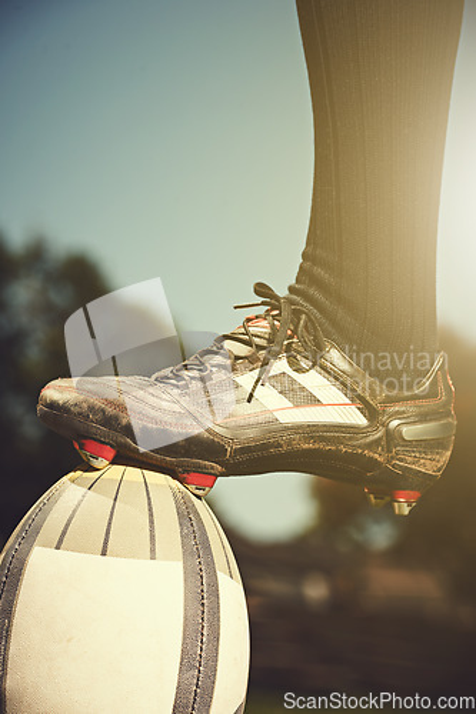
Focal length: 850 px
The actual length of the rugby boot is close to 0.290 metres.
